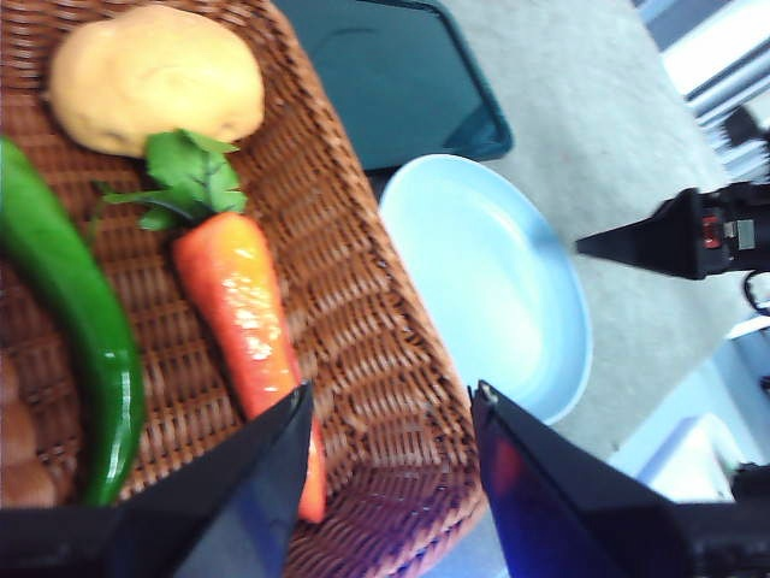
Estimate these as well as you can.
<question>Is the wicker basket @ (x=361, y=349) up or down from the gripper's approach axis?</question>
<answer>Go down.</answer>
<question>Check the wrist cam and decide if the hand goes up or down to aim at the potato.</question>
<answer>Shift up, then it points at the potato.</answer>
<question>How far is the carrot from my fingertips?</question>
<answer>Distance is 0.122 metres.</answer>
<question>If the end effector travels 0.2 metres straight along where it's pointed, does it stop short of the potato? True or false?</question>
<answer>false</answer>
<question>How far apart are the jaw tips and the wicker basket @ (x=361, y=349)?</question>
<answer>0.146 metres.</answer>
